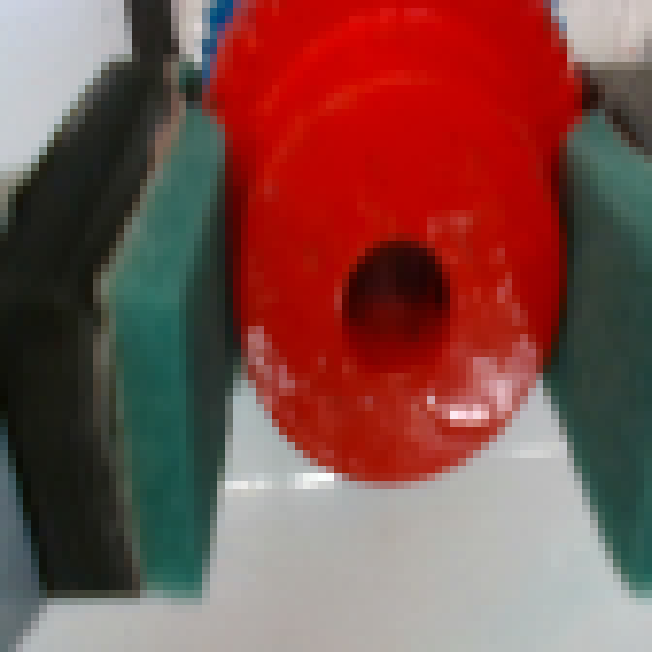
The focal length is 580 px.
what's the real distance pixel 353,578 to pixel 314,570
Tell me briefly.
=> About 2.8 cm, straight-line.
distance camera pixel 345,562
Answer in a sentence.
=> I'd estimate 38.5 cm.
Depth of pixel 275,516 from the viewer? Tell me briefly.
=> Somewhere near 37.5 cm.
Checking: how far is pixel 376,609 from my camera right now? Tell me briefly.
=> Estimated at 39.6 cm.
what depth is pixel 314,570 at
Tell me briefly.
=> Depth: 38.7 cm.
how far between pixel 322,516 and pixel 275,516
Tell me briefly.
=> About 3.1 cm, straight-line.
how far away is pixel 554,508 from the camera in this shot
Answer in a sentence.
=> I'd say 36.2 cm.
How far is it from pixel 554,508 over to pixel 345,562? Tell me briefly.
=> approx 14.7 cm
